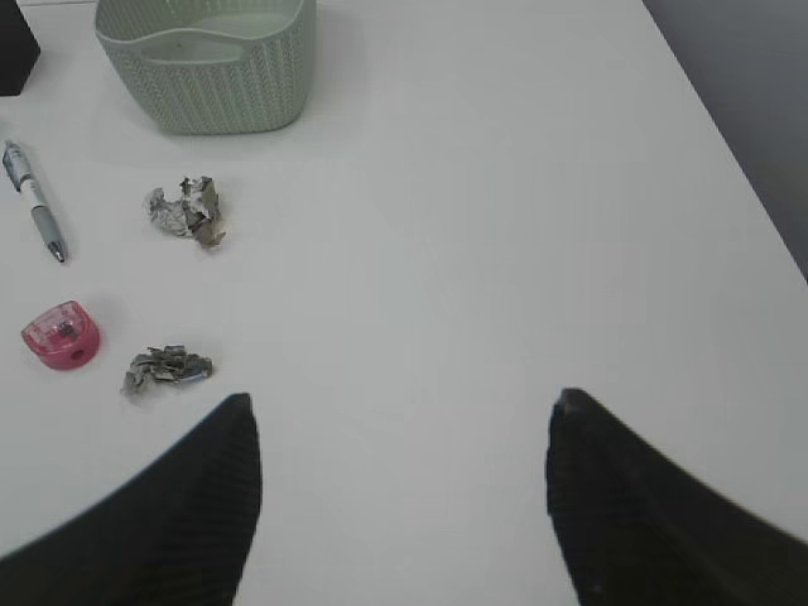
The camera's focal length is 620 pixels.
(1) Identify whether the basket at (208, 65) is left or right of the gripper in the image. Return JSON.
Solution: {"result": "left"}
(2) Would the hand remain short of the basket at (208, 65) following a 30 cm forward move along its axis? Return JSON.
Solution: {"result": true}
